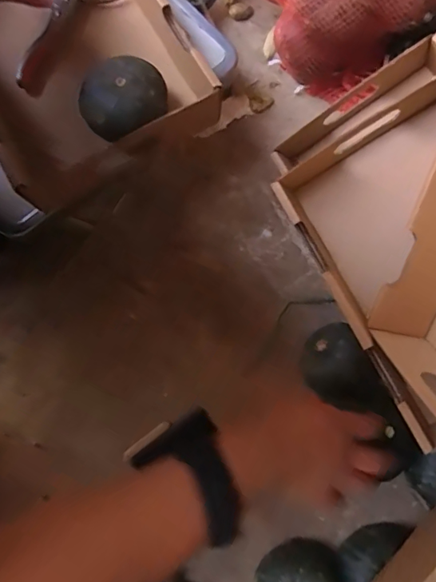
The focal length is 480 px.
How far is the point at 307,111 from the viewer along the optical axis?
622 millimetres

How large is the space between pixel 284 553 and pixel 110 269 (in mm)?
362

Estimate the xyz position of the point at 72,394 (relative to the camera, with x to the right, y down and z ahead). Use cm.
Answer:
(-16.3, 11.4, 55.6)

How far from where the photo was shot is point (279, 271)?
58.6cm

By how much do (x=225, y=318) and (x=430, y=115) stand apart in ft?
1.050

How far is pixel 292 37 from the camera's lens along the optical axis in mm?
544

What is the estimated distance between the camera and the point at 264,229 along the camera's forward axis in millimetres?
595

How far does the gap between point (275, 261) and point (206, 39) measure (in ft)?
0.903

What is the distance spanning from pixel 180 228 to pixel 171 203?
0.034 meters

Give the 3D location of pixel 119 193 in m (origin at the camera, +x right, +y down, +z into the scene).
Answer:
(-0.122, -0.123, 0.593)

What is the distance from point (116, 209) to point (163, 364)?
0.198 metres

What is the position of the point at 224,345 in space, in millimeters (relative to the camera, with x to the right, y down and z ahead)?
(9, 62, 567)

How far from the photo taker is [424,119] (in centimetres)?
48.9

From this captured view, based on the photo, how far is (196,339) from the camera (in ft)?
1.876

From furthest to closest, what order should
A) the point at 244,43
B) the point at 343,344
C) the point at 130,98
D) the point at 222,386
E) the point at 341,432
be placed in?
the point at 244,43 > the point at 222,386 > the point at 343,344 > the point at 130,98 > the point at 341,432

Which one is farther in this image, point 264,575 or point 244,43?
point 244,43

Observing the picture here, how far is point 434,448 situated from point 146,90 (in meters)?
0.435

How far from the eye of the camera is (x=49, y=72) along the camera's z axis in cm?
52.0

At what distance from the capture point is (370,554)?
0.486 m

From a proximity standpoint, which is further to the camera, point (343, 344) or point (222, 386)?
point (222, 386)

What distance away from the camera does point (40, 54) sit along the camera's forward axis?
1.701ft

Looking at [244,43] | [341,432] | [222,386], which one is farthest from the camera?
[244,43]

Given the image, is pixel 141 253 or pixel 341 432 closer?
pixel 341 432
